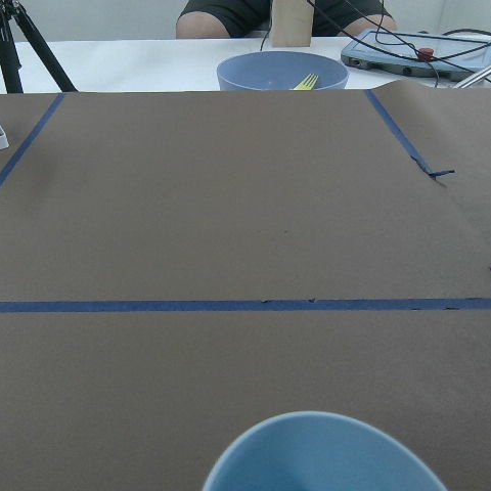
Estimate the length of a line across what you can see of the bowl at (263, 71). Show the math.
Actual size ~ 19.5 cm
Edge pixels: (217, 71), (347, 69)
Apparent size = sqrt((347 - 217)**2 + (71 - 69)**2) = 130 px
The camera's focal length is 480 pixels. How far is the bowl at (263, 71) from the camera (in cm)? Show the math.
Depth = focal length * actual size / apparent size = 480 * 19.5 / 130 = 72.0 cm
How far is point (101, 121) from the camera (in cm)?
55.5
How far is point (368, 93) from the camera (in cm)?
60.7
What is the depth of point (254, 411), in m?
0.25
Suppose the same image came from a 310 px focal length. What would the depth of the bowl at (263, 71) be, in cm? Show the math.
Depth = focal length * actual size / apparent size = 310 * 19.5 / 130 = 46.5 cm
